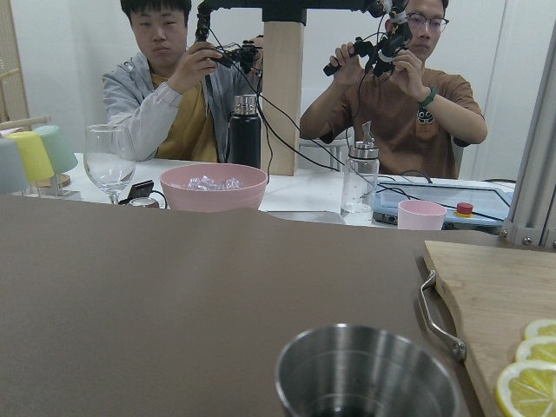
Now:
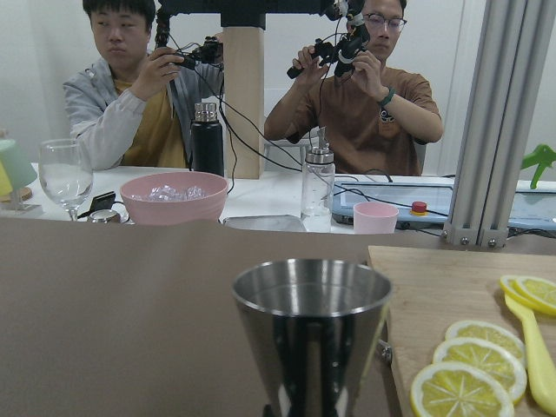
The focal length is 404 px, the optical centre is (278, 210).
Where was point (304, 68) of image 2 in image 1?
[341, 65]
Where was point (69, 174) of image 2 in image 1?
[112, 159]
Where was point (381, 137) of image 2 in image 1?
[418, 139]
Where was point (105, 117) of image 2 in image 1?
[142, 109]
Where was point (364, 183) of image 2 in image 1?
[403, 183]
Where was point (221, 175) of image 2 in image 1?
[259, 168]
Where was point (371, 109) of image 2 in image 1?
[408, 110]
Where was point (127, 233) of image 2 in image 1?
[169, 217]
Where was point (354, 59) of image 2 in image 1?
[394, 58]
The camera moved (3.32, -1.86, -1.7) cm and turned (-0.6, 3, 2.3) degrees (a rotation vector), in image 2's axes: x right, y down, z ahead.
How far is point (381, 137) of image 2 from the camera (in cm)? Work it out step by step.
In image 1: (418, 139)
Lens distortion: small
With the camera's turn undone = (418, 139) rotated by (0.6, -3, -2.3) degrees = (392, 131)
Shift in x = 392 - 381 = 11 px
Pixels from centre = 392 - 278 = 114 px
Depth = (focal length * move right - pixels from centre * move ahead) / shift = (404 * 3.32 - 114 * (-1.7)) / 11 = (1341.28 - (-193.8)) / 11 = 1535.08 / 11 = 139.6 cm
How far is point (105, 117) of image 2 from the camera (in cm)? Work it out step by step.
In image 1: (142, 109)
Lens distortion: small
With the camera's turn undone = (142, 109) rotated by (0.6, -3, -2.3) degrees = (113, 109)
Shift in x = 113 - 105 = 8 px, too small to triangulate
Depth ~ 119.7 cm
